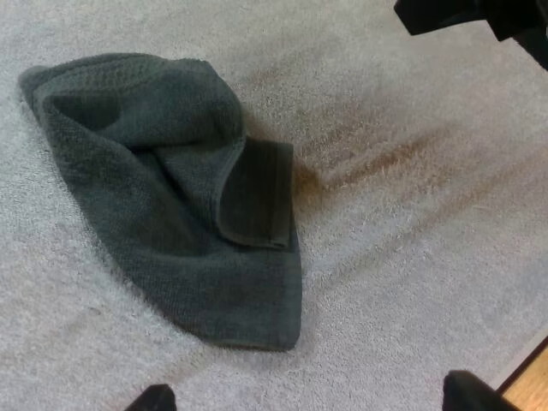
The distance from the camera to the surface at [13, 393] is 30.2 cm.
The surface at [164, 215] sits 37.0 cm from the camera.
The distance between the lens and the surface at [327, 282] is 38.7 cm.
Between the surface at [376, 169] and the surface at [137, 121], the lens is nearest to the surface at [137, 121].
Relative to the camera, the surface at [312, 43] sits at a depth of 49.9 cm.
